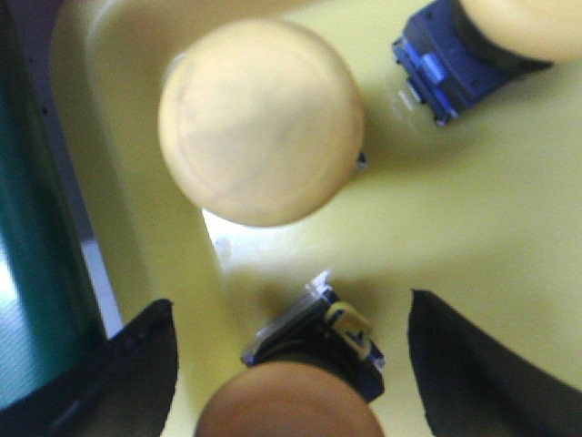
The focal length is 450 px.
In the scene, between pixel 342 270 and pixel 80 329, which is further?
pixel 342 270

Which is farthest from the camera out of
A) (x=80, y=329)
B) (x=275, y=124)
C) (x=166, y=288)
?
(x=166, y=288)

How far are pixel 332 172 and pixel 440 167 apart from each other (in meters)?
0.084

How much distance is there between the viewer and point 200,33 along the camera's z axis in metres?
0.154

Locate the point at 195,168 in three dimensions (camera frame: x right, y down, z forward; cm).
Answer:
(-1.7, -0.7, 8.3)

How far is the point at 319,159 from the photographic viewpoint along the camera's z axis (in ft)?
0.264

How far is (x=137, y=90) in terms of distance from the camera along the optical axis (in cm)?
14.8

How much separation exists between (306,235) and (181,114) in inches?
3.27

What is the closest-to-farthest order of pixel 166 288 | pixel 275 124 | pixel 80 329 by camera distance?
pixel 275 124 → pixel 80 329 → pixel 166 288

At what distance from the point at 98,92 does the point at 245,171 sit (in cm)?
7.9

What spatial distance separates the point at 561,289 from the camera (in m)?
0.149

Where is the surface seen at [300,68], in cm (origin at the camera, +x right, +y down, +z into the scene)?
(0.2, -2.5, 8.0)

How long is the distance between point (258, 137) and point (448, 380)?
0.205 feet

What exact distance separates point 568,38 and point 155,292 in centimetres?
11.9

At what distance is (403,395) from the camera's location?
0.510 ft

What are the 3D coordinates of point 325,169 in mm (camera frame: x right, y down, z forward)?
(7, -7, 81)

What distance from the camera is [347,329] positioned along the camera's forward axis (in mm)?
121

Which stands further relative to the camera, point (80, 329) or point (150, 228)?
point (150, 228)

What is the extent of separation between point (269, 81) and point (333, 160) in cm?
1.8

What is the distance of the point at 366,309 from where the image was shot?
6.14 inches

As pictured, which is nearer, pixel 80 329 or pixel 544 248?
pixel 80 329

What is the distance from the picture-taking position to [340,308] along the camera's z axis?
12.2 centimetres

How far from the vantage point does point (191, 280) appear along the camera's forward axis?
14.9 centimetres
